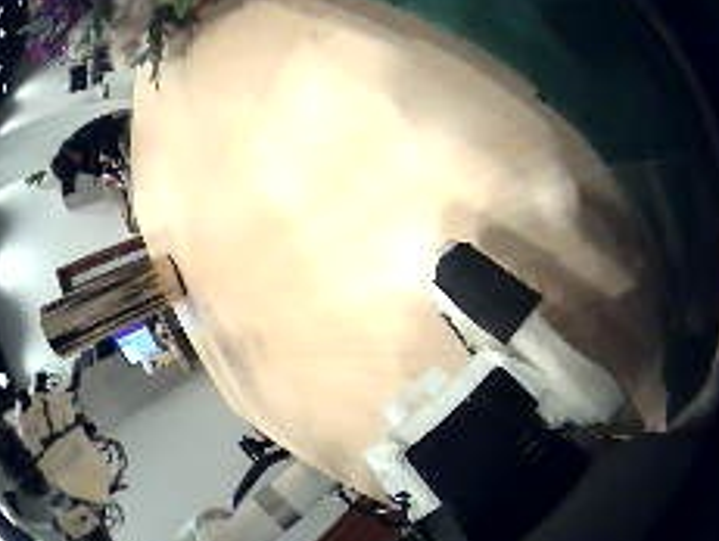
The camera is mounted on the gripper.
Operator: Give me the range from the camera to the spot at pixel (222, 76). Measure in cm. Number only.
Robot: 10.8
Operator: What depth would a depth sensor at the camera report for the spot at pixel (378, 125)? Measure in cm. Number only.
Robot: 7.9
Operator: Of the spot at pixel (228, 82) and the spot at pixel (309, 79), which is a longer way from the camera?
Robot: spot at pixel (228, 82)
